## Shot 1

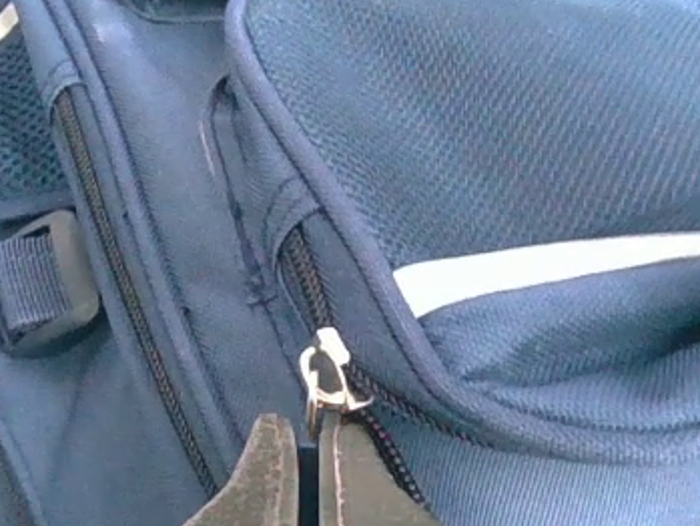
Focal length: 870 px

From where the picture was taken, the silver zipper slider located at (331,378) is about 0.151 metres away.
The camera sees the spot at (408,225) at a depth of 0.162 metres.
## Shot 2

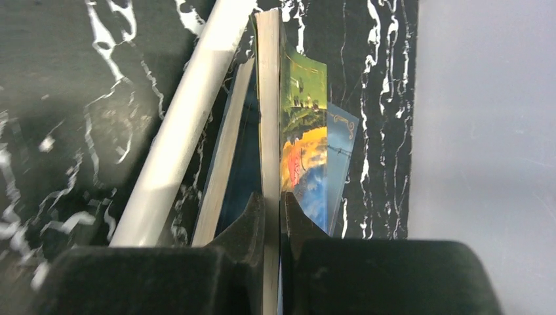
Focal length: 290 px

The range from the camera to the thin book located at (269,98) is 0.121 metres.
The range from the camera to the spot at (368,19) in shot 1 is 0.181 metres.
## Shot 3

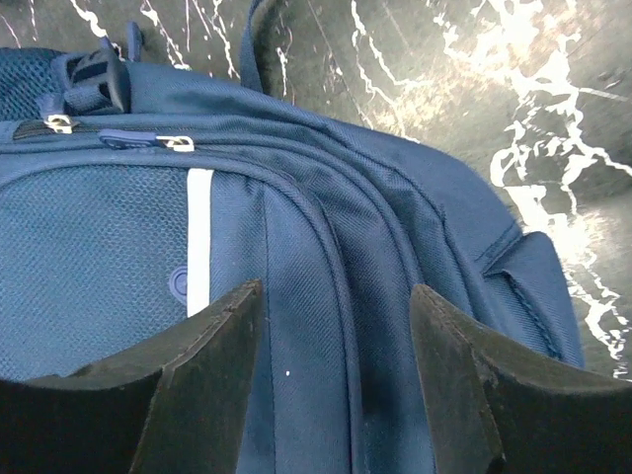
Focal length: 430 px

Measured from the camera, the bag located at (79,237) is 0.166 metres away.
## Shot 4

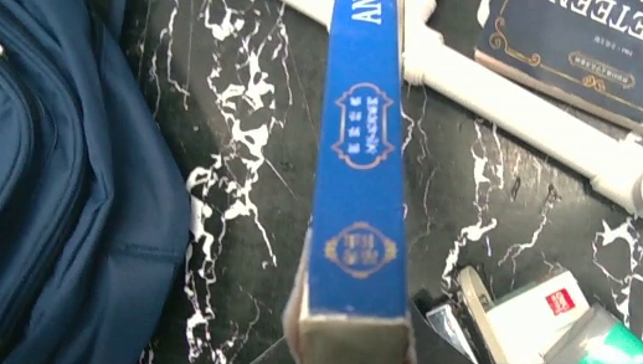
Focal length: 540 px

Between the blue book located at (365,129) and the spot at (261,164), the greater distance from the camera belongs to the spot at (261,164).
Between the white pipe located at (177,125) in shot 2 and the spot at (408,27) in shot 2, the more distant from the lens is the spot at (408,27) in shot 2.
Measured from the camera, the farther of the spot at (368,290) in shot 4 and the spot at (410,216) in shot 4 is the spot at (410,216) in shot 4.
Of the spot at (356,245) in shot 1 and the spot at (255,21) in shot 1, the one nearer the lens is the spot at (356,245) in shot 1.
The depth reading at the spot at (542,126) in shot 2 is 0.330 metres.
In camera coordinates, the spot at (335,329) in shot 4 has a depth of 0.066 metres.
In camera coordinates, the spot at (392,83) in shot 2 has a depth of 0.365 metres.
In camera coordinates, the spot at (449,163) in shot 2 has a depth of 0.412 metres.
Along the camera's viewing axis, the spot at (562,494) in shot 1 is 0.151 metres out.
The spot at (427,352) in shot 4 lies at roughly 0.088 metres from the camera.
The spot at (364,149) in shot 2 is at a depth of 0.341 metres.
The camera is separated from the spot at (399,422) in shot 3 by 0.157 metres.
